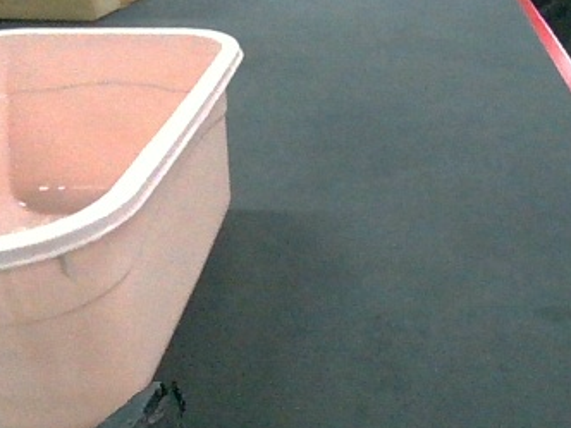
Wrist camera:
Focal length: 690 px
closest between the point at (133, 47) and the point at (535, 317)	point at (535, 317)
nearer the camera, the point at (439, 348) or the point at (264, 98)	point at (439, 348)
the point at (375, 208) depth from viewpoint (cm)	60.3
the point at (339, 176) camera depth (cm)	67.1
straight-line distance the point at (418, 76) to the point at (375, 208) (cm)	38.8
depth reading for the point at (418, 76) (cm)	93.1
